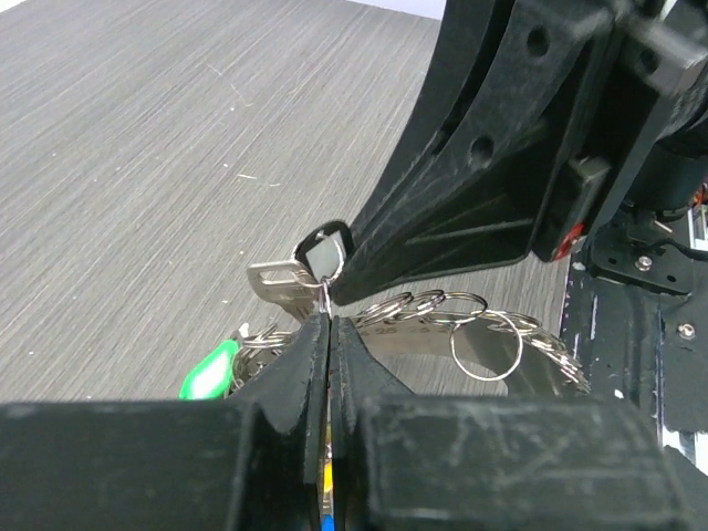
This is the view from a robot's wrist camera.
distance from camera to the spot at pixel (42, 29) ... 0.557 m
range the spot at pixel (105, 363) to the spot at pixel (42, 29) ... 0.493 m
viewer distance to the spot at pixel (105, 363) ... 0.284 m
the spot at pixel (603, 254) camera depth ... 0.358 m
